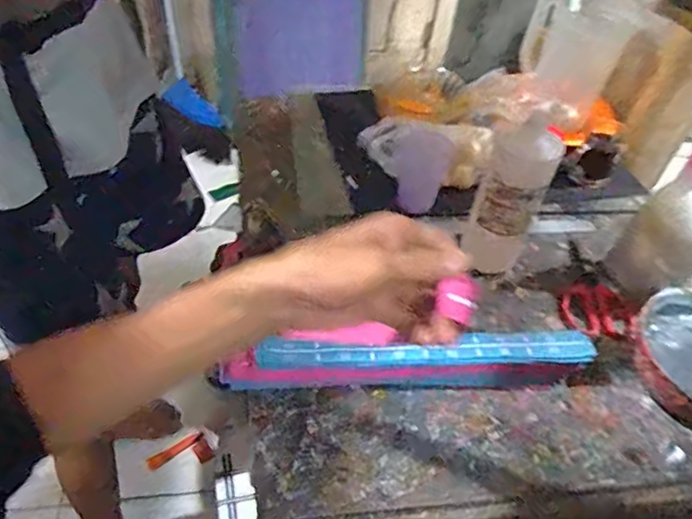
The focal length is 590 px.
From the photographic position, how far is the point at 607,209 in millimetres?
983

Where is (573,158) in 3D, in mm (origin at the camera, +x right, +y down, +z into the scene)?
(366, -164, 980)

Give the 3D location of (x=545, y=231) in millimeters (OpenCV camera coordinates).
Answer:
(306, -43, 931)

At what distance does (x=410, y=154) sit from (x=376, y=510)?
548 millimetres

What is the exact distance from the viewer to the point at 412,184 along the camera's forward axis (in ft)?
3.17

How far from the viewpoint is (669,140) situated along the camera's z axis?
1.08 m

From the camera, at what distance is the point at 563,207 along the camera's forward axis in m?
0.99

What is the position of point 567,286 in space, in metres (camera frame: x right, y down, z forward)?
(0.310, 0.039, 0.854)

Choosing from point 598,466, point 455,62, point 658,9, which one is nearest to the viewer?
point 598,466

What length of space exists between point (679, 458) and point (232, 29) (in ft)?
5.62

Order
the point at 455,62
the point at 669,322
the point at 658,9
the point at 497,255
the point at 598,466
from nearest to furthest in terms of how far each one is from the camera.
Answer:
the point at 598,466 < the point at 669,322 < the point at 497,255 < the point at 658,9 < the point at 455,62

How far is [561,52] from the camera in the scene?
1049 millimetres

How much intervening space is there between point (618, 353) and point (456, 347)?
0.24 meters

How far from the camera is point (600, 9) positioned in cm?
100.0

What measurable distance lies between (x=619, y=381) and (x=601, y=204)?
1.094 feet

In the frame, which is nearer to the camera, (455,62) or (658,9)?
(658,9)

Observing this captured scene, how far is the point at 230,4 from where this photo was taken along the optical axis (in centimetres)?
183.2

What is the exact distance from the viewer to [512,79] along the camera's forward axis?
1032 mm

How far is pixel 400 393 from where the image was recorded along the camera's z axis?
0.71 meters

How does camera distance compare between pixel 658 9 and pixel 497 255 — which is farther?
pixel 658 9

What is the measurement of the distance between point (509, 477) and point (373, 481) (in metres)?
0.15

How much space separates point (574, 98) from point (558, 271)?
374 millimetres

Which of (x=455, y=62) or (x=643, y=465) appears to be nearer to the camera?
(x=643, y=465)
